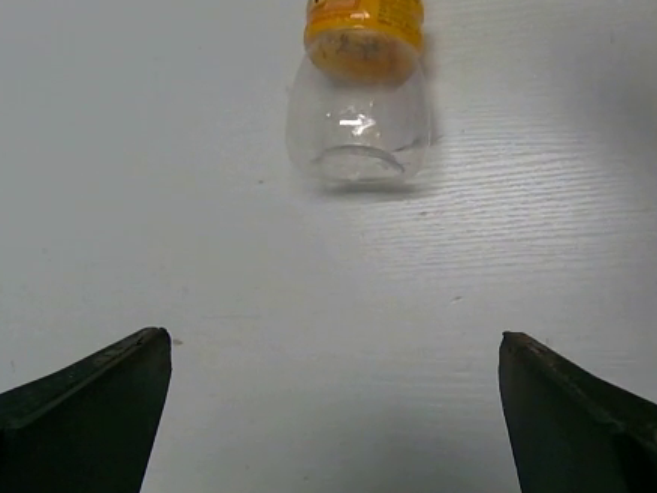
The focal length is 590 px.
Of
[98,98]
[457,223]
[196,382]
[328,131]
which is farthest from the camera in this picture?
[98,98]

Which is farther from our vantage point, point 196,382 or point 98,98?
point 98,98

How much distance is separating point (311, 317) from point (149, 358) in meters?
0.181

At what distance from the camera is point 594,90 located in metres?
0.284

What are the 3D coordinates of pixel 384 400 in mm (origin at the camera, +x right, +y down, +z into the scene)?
(29, 80, 300)

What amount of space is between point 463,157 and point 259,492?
0.683 ft

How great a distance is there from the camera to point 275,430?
0.315m

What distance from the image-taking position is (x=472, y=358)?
11.38 inches

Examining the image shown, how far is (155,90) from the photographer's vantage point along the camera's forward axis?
353 millimetres

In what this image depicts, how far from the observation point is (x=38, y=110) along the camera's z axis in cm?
37.6

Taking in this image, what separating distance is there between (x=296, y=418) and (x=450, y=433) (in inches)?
3.20

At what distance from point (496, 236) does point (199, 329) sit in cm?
17.0

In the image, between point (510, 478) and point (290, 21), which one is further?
point (290, 21)

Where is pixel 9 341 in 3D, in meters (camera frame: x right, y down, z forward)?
(-0.197, 0.059, 0.369)

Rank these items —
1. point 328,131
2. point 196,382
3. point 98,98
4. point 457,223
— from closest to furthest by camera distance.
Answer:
point 328,131, point 457,223, point 196,382, point 98,98

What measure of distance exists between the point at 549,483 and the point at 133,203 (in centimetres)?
29.8

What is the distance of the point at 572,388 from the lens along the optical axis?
0.324 feet

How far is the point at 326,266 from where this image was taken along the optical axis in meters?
0.314

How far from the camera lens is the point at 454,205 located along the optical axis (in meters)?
0.298

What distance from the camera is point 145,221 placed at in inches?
13.69

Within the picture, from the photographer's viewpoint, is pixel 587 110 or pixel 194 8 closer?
pixel 587 110

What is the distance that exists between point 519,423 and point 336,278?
19.2cm

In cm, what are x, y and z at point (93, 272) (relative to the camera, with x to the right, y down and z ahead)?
(-13.9, 1.6, 35.5)
